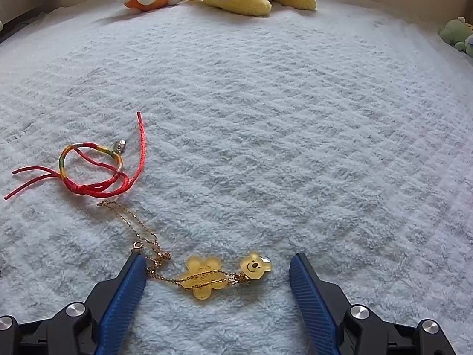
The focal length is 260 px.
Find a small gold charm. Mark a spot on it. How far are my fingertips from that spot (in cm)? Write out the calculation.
Where the fingertips would meet: at (219, 270), depth ≈ 12.9 cm
Small gold charm: at (205, 269), depth ≈ 11.4 cm
Forward = object depth - fingertip depth = 11.4 - 12.9 = -1.5 cm
Right of the fingertips ≈ -0.7 cm
Down from the fingertips ≈ -0.5 cm
Distance = √(forward² + right² + down²) = √((-1.5)² + (-0.7)² + (-0.5)²) = 1.7 cm
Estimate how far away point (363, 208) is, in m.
0.13
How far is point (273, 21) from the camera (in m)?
0.34
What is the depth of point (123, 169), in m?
0.15
